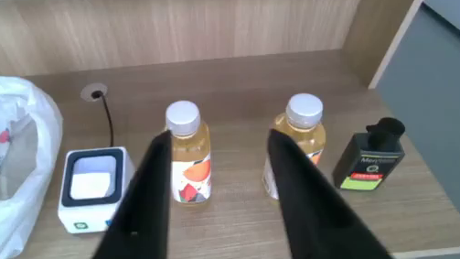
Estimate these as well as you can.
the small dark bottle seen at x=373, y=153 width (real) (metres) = 0.076
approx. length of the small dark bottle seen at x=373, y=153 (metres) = 0.134
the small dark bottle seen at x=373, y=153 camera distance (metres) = 0.405
